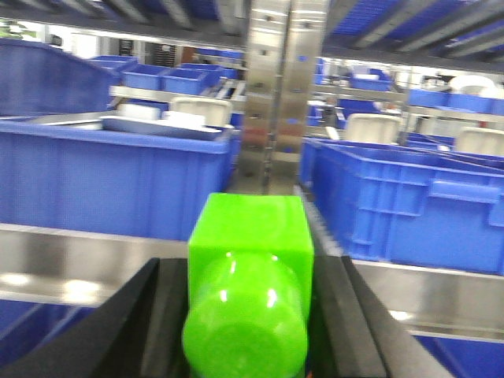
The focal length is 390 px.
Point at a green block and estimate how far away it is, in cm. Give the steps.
Position in the image: (250, 247)
Edge pixels: (189, 283), (310, 290)
Span in the image = sqrt((310 - 189)^2 + (290 - 283)^2) = 121 px
Physical span: about 3.0 cm
Distance from the camera = focal length * physical span / span in the image = 390 * 3.0 / 121 = 9.7 cm
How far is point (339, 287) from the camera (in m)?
0.10
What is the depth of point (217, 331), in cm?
8.3
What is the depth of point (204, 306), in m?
0.08
